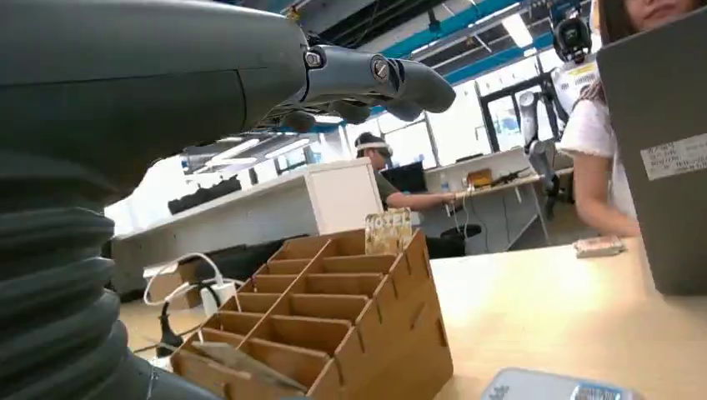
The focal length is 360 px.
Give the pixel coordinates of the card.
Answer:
[389,232]

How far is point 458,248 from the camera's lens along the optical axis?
7.280ft

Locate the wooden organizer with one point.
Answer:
(334, 328)

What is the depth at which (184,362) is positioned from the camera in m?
0.32
